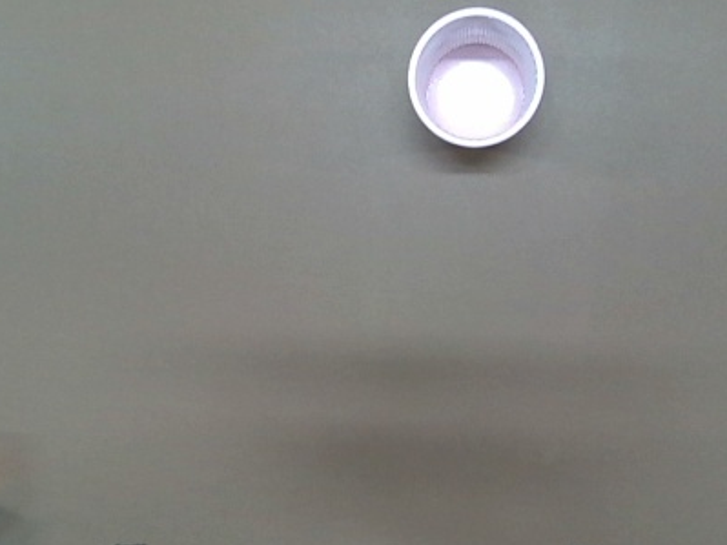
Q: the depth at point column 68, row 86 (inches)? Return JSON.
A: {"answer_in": 23.8}
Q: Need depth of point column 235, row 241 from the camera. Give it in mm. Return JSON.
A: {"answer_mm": 601}
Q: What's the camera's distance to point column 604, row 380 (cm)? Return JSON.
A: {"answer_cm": 57.3}
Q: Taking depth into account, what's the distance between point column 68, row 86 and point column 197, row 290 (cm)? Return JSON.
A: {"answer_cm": 19.9}
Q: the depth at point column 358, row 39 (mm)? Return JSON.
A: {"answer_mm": 568}
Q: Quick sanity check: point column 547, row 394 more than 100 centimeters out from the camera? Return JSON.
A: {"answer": false}
